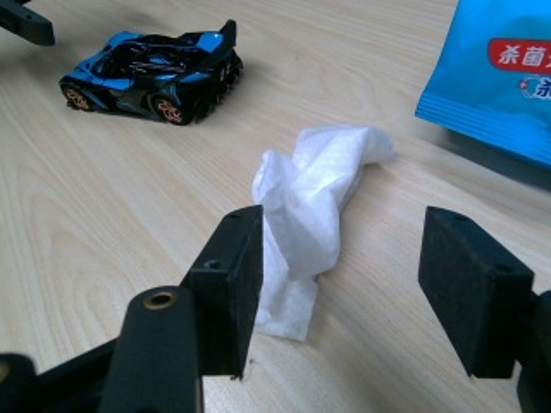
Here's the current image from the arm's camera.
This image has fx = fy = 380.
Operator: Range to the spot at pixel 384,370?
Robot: 121 millimetres
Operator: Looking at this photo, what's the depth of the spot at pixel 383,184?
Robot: 169 millimetres
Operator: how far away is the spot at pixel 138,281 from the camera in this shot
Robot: 174 millimetres
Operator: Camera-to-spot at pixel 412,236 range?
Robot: 149 millimetres
